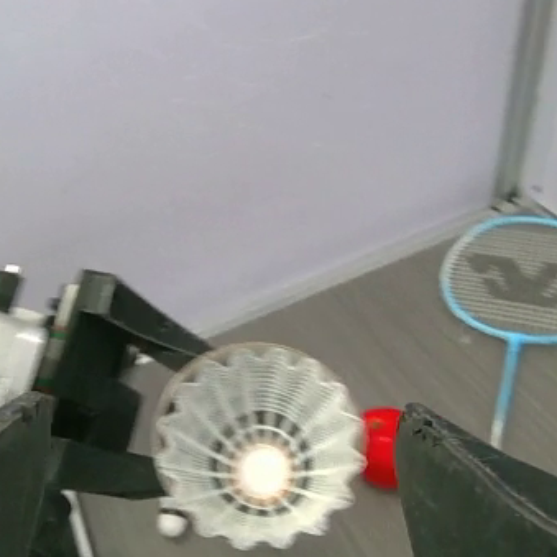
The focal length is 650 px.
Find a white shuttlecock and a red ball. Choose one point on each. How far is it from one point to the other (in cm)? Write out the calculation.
White shuttlecock: at (258, 431), depth ≈ 22.4 cm
Red ball: at (380, 419), depth ≈ 60.9 cm
Gap across the image ≈ 14.0 cm
Depth gap = 60.9 - 22.4 = 38.5 cm
Straight-line distance = √(gap across the image² + depth gap²) = √(14.0² + 38.5²) = 41.0 cm
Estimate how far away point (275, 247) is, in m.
0.875
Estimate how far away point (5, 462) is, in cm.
12.1
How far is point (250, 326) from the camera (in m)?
0.821
